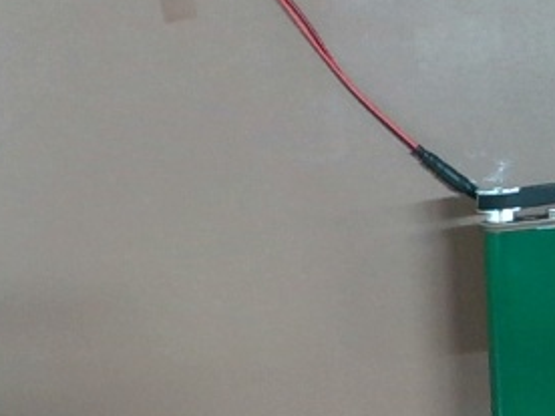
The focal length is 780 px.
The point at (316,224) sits 22.7 in from the camera.
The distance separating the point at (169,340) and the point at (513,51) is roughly 12.6 in.
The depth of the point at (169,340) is 22.7 in.
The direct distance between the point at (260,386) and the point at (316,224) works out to 5.1 in.
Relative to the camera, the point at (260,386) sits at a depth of 23.0 in.
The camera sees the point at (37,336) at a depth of 22.5 in.
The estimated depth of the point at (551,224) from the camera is 20.3 in.
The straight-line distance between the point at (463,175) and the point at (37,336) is 13.2 in.
